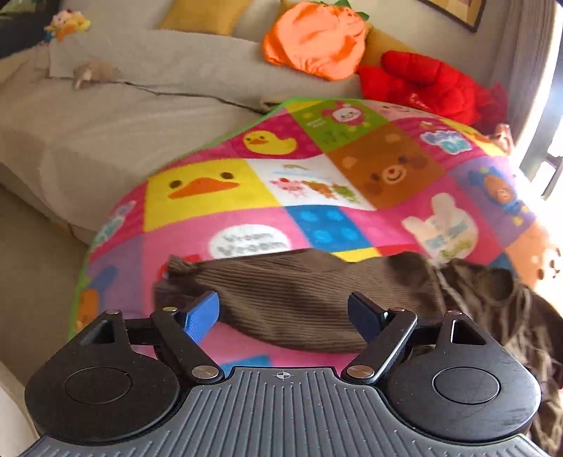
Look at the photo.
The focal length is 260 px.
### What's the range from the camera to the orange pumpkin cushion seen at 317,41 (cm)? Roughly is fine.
About 78 cm.

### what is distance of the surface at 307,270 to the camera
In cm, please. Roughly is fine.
About 25 cm.

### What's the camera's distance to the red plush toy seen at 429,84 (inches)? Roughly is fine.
About 27 in.

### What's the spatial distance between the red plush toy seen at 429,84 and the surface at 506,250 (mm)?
About 633 mm.

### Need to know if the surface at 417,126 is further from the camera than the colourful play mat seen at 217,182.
Yes.

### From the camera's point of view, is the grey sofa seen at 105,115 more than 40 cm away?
Yes.

